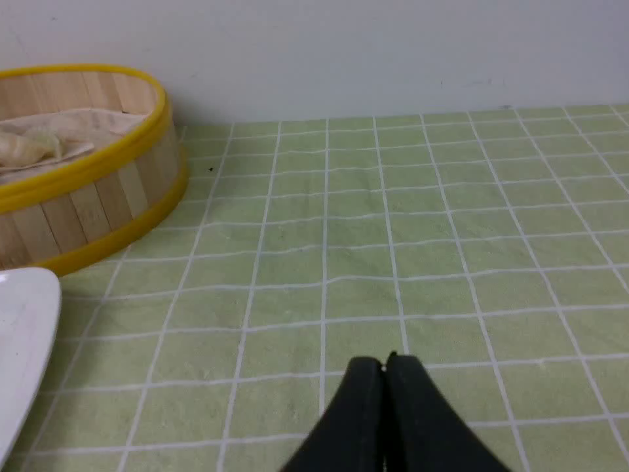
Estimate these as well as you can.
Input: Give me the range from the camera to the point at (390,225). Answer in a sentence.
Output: Along the camera's viewing axis, the point at (390,225) is 436 mm out.
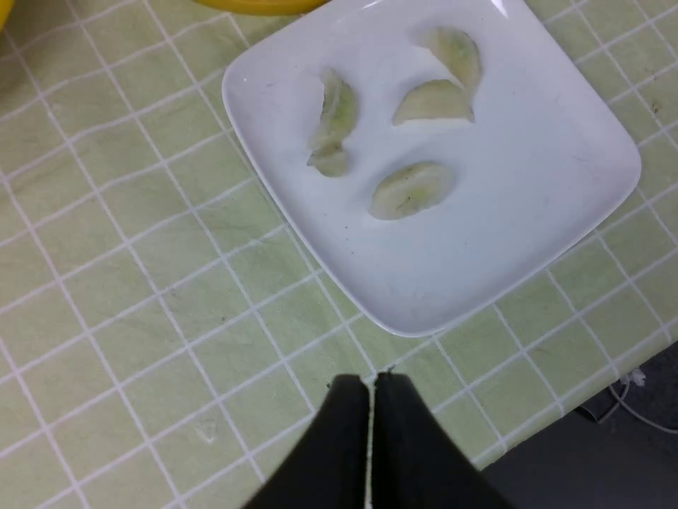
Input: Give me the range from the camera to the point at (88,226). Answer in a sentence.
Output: Along the camera's viewing axis, the point at (88,226) is 424 mm out.
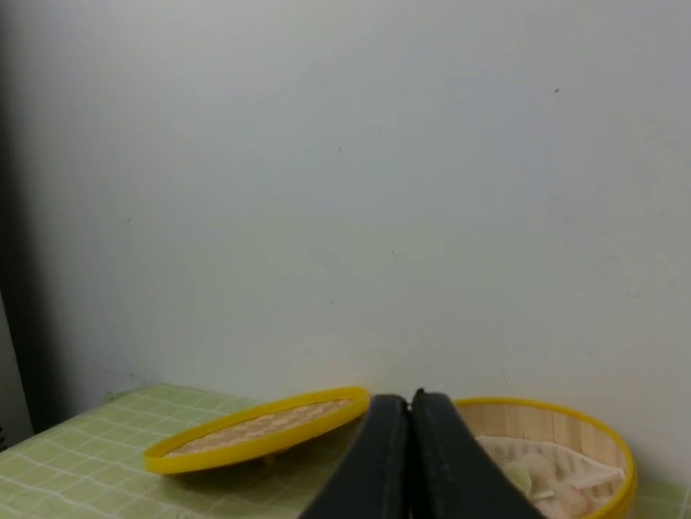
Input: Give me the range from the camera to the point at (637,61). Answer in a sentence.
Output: Along the camera's viewing axis, the point at (637,61) is 572 mm out.
